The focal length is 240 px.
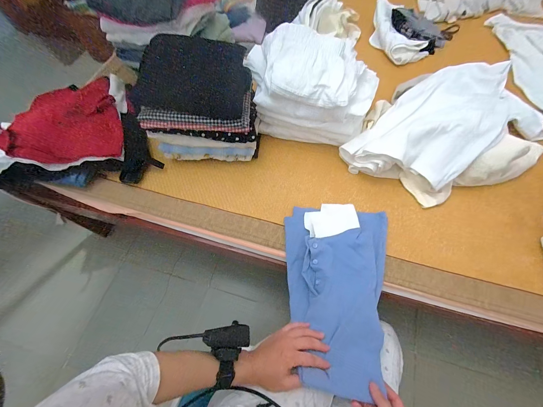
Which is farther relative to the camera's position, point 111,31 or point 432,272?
point 111,31

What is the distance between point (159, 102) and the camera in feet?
1.773

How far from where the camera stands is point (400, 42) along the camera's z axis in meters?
0.820

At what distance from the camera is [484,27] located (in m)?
0.880

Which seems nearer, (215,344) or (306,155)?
(215,344)

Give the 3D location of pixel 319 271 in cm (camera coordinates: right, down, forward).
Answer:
(10.3, 14.5, 50.9)

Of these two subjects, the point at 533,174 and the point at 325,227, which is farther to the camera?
the point at 533,174

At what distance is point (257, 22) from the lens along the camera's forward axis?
2.960 feet

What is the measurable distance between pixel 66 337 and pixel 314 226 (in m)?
1.111

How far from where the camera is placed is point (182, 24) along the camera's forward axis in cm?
65.0

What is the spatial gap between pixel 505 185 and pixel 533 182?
65 millimetres

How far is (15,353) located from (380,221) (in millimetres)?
1347

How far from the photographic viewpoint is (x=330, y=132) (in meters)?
0.624

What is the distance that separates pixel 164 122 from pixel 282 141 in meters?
0.319

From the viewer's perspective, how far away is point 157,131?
57.1 cm

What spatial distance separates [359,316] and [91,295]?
43.28 inches

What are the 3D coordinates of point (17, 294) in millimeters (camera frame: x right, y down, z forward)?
(-1060, 381, 993)

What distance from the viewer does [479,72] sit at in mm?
666

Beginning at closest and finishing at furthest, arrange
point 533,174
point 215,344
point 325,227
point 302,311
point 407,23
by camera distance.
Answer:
1. point 215,344
2. point 302,311
3. point 325,227
4. point 533,174
5. point 407,23

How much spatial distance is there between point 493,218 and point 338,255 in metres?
0.406

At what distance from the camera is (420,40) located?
2.713 ft

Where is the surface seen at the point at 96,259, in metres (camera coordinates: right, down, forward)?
(-0.784, 0.249, 1.064)

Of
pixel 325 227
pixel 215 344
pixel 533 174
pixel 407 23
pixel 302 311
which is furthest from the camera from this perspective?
pixel 407 23
